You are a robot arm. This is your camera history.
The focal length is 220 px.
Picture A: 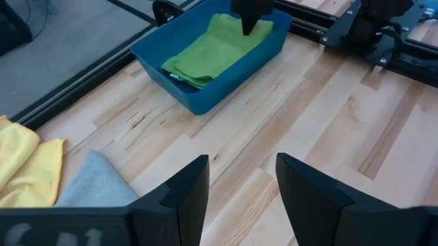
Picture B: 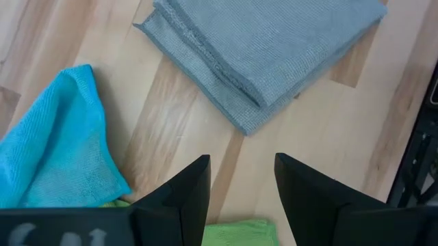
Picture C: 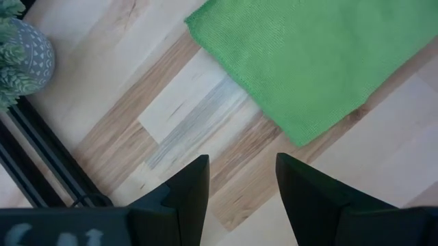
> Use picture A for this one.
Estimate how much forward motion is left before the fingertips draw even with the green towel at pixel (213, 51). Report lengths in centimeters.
37.5 cm.
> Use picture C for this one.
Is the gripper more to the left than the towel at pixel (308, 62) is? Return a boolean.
True
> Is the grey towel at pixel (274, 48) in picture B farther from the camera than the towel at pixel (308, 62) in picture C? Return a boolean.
False
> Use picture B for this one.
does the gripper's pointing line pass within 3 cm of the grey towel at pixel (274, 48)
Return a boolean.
False
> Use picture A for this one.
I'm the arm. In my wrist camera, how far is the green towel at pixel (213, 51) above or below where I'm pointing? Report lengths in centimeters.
Up: 4.4 cm.
